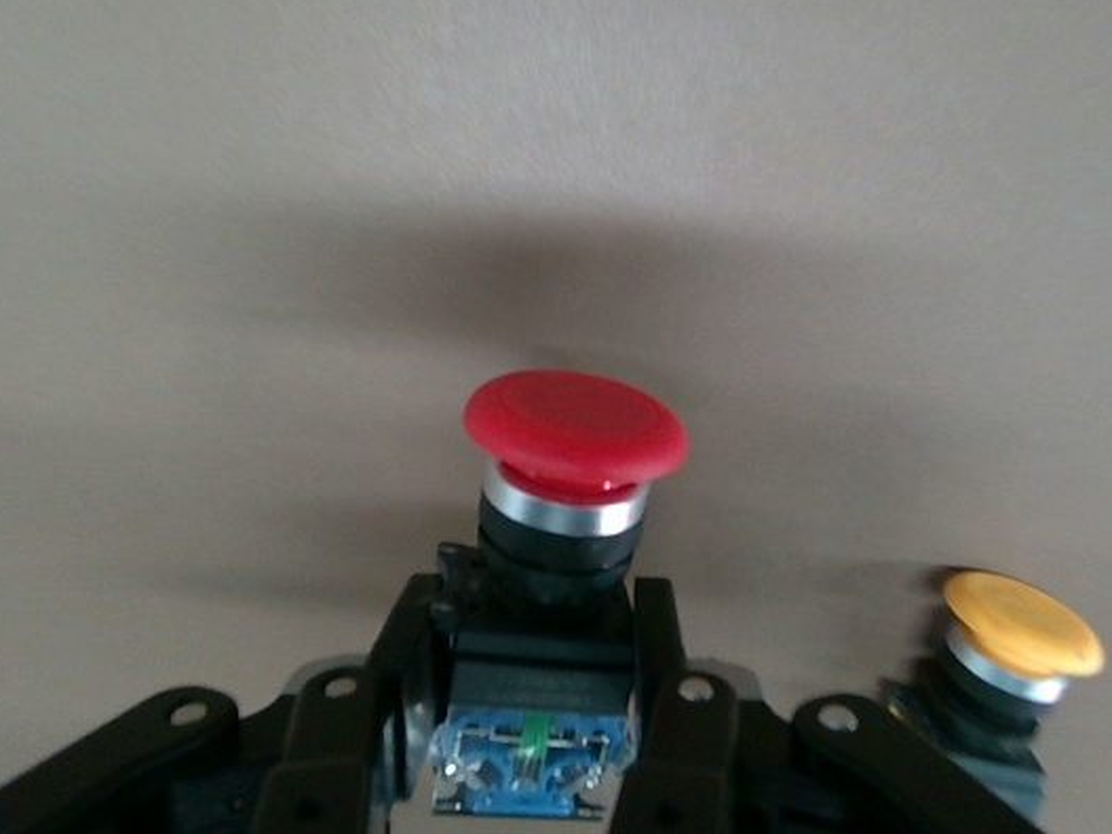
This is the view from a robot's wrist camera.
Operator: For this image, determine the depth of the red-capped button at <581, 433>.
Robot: Approx. 14.1cm.
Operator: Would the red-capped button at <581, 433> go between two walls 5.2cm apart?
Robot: Yes.
